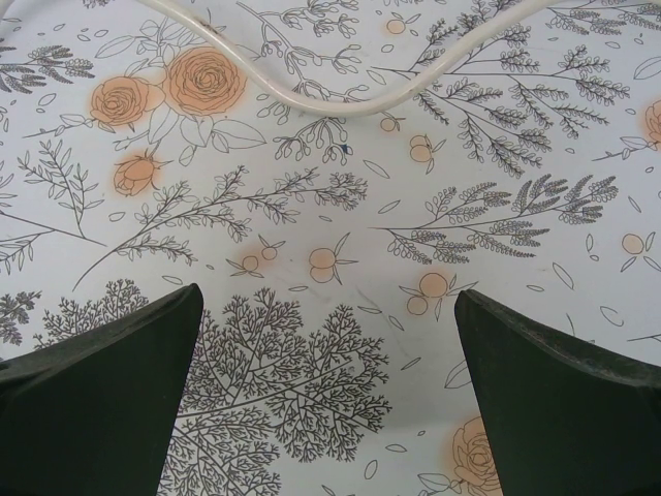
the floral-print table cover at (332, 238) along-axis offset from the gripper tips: 3 cm
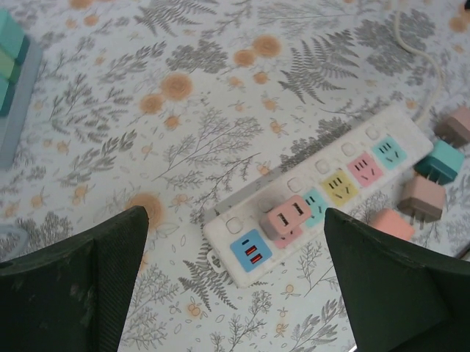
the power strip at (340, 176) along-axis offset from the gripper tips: 14 cm
